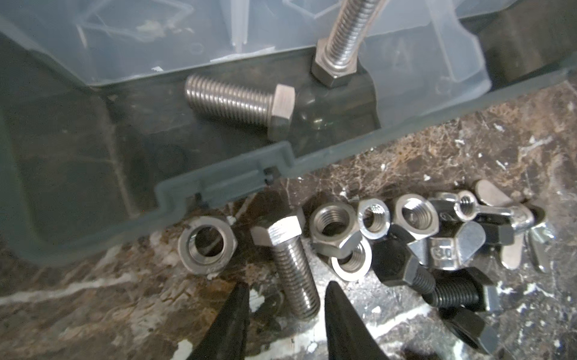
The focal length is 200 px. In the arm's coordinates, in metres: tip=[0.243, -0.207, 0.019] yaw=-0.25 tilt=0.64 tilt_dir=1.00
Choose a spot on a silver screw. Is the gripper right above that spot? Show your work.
Silver screw: at (290, 265)
Going straight down, the gripper lands at: (282, 292)
Error right in the image ≈ 0.003 m
Error up in the image ≈ 0.014 m
Image right, in the arm's axes = (cos(yaw), sin(yaw)) = (cos(-0.25), sin(-0.25)) = (0.969, -0.247)
Image up, in the arm's axes = (-sin(yaw), cos(yaw)) = (0.247, 0.969)
Move = error right × image right + error up × image up = 0.003 × (0.969, -0.247) + 0.014 × (0.247, 0.969) = (0.006, 0.013) m
New position = tip + move = (0.243, -0.207) + (0.006, 0.013) = (0.249, -0.194) m
Distance to move = √(0.006² + 0.013²) = 0.014 m
Lined up (within 0.02 m)? 0.014 < 0.02, so yes
